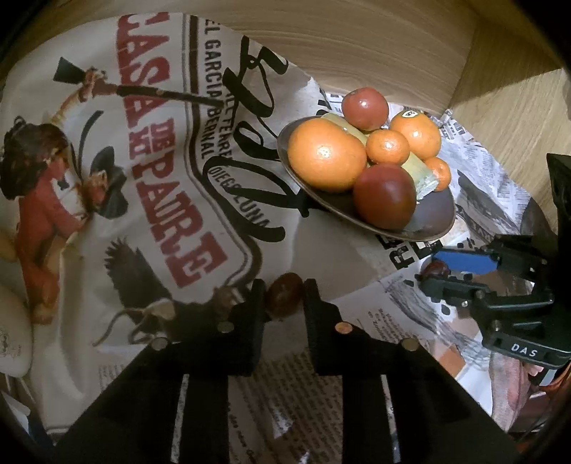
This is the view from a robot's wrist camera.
**How far is the poster at 143,178 to the small brown date-like fruit at 286,294 (mm)?**
140

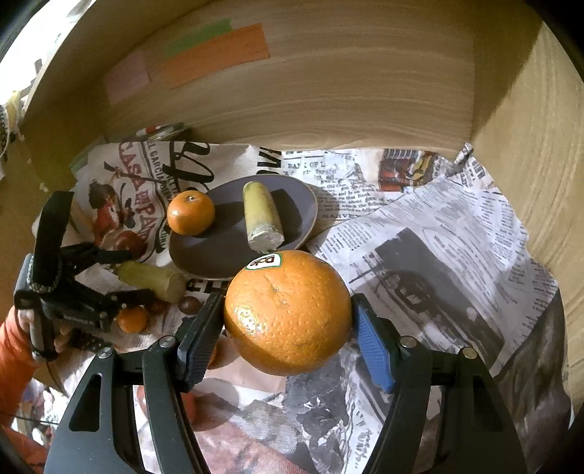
**How far is the sticker at 264,262 to the dark plate at 219,255 (mm)?**
159

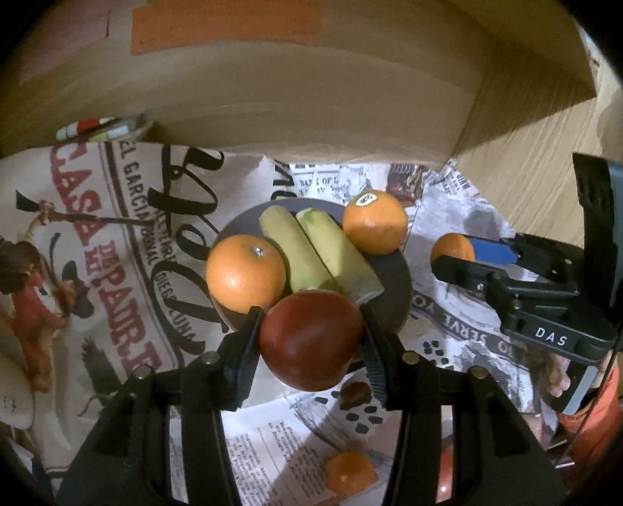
**How far is the spot at 463,273 to the spot at 138,322 (mm)?**
256

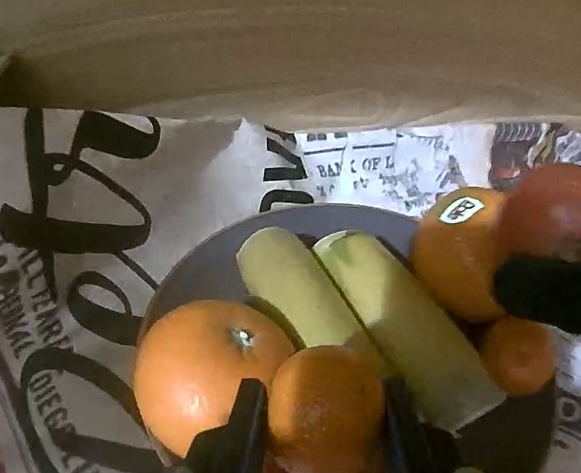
**How far is the spot at 226,161 to the round red fruit at 563,220 (mm)?**
184

